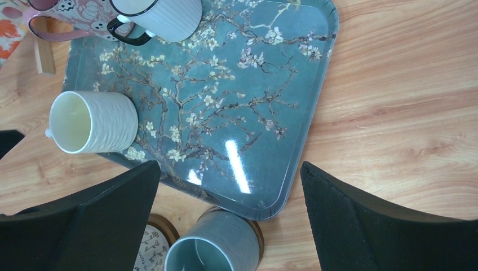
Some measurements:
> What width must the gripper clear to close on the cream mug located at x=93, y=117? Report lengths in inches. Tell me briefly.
Best guess: 3.4 inches.
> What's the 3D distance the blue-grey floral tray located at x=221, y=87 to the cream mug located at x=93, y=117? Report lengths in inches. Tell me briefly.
Best guess: 7.1 inches.
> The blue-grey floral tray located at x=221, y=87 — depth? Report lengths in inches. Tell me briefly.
The camera is 13.9 inches from the blue-grey floral tray located at x=221, y=87.
